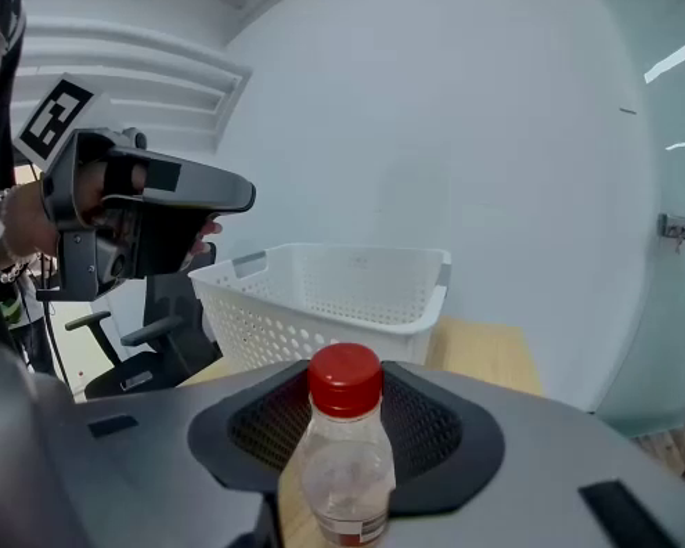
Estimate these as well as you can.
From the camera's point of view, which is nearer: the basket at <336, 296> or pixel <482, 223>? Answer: the basket at <336, 296>
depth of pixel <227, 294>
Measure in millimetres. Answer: 252 mm
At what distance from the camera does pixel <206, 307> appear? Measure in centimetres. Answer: 31.3 cm
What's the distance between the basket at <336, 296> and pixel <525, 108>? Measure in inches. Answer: 34.9 in
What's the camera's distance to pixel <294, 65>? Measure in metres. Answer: 0.798 m
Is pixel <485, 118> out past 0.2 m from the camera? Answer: yes
